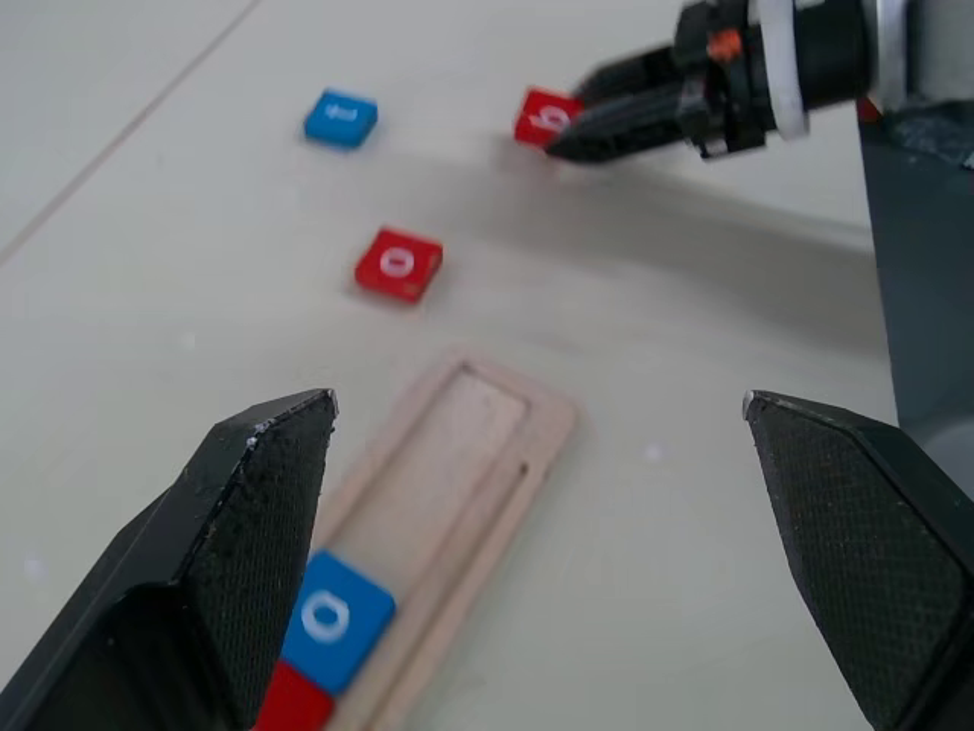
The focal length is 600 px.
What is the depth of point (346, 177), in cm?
27.4
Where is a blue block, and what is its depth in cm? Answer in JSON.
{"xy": [343, 612], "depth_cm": 17.4}
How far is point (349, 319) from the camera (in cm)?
23.3
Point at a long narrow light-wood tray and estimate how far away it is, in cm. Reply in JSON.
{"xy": [423, 517], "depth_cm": 19.5}
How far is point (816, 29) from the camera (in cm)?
21.8
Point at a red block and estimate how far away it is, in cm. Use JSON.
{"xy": [401, 262], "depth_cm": 24.6}
